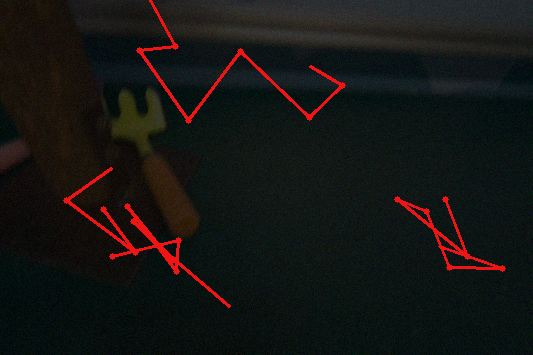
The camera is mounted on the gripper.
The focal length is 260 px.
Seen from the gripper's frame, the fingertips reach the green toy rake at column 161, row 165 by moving 7.6 centimeters left, 0.9 centimeters up and 15.3 centimeters forward.
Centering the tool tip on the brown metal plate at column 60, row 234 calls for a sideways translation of 14.6 centimeters left.
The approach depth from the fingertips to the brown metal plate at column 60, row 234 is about 10.8 centimeters.
